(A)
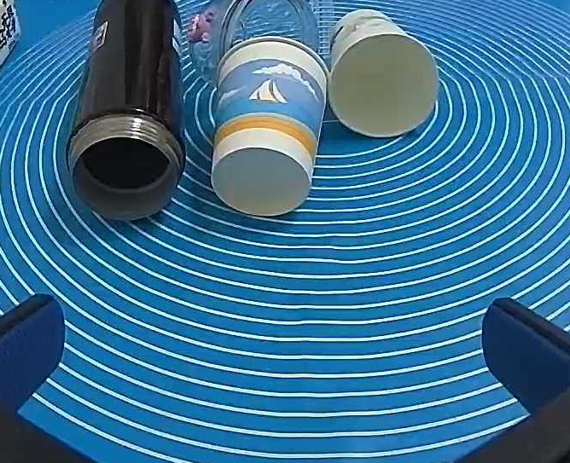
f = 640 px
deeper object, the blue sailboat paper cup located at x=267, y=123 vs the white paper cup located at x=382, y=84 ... white paper cup
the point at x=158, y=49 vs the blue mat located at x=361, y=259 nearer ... blue mat located at x=361, y=259
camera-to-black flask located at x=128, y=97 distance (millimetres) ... 331
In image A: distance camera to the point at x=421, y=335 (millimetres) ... 286
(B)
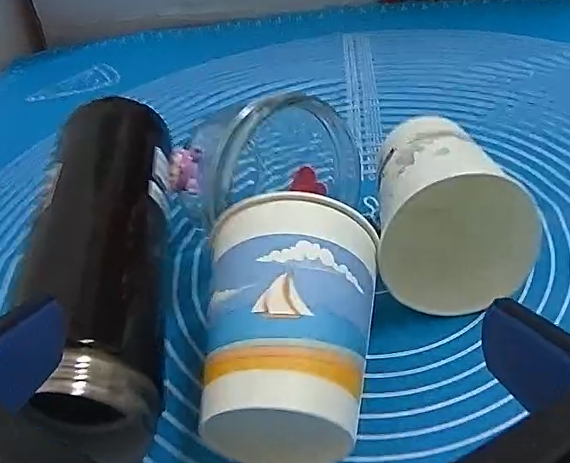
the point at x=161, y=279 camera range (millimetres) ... 264
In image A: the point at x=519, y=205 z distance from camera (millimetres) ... 346
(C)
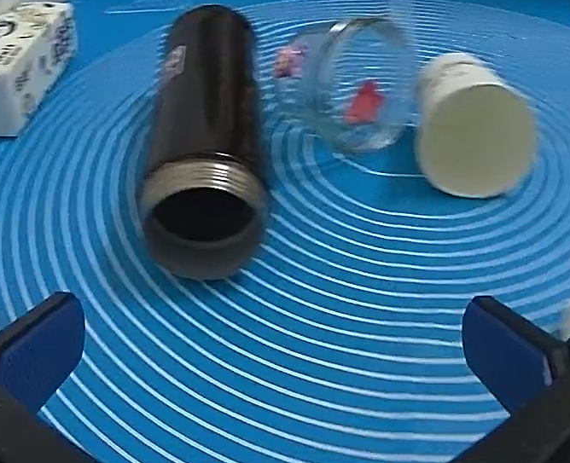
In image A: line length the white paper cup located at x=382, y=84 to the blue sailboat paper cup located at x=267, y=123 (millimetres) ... 94
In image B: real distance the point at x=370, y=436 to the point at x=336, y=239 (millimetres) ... 76
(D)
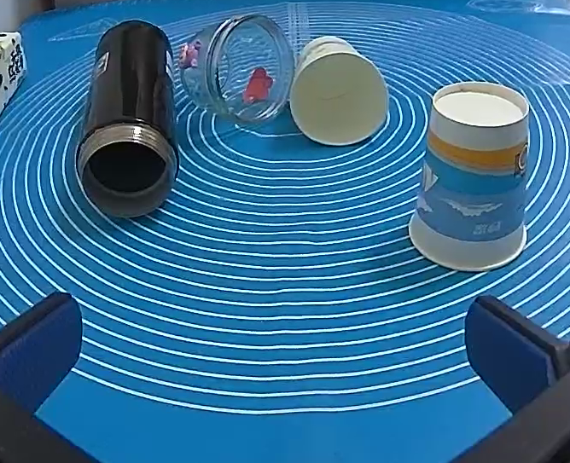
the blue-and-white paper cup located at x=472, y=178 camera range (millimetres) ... 315
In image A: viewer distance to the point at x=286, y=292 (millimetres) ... 309
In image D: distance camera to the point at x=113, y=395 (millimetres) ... 292
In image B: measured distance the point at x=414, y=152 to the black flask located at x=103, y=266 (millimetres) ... 137
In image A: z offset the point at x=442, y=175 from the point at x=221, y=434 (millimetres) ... 117
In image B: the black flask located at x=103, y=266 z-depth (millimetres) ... 240
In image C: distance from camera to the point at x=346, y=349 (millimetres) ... 275
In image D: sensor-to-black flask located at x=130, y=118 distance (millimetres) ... 381
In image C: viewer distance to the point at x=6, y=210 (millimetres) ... 351
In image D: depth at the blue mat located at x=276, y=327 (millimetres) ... 323
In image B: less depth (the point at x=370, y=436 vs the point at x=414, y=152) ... point at x=370, y=436
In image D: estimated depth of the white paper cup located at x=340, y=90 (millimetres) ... 435
